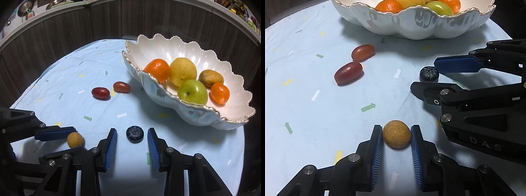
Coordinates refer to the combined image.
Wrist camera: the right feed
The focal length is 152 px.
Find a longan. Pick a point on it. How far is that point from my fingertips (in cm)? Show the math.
Where the fingertips would meet: pixel (396, 130), depth ≈ 13.1 cm
Longan: pixel (396, 137), depth ≈ 11.0 cm
Forward = object depth − fingertip depth = 11.0 − 13.1 = -2.1 cm
Right of the fingertips ≈ 0.1 cm
Down from the fingertips ≈ 0.0 cm
Distance = √(forward² + right² + down²) = √((-2.1)² + 0.1² + 0.0²) = 2.1 cm
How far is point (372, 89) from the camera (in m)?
0.16
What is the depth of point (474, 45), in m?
0.21
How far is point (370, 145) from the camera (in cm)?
9.3
